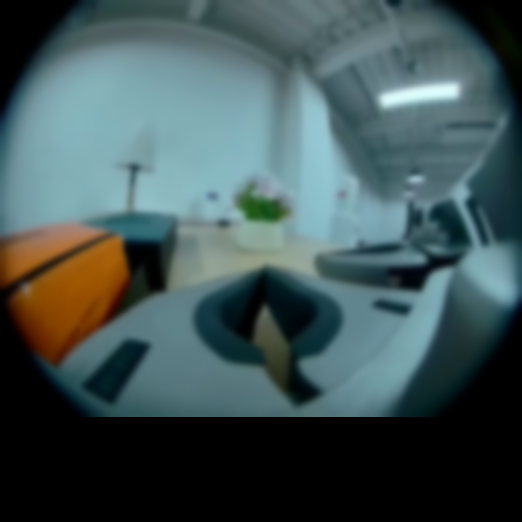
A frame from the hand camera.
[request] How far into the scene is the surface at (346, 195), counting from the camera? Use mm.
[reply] 1304
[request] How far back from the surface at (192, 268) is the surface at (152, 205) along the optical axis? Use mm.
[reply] 434
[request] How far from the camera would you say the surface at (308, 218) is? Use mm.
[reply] 1024
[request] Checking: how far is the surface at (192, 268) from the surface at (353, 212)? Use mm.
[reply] 1686
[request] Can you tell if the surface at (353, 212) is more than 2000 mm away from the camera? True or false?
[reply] false
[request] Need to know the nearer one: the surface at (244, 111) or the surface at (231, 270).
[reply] surface at (231, 270)
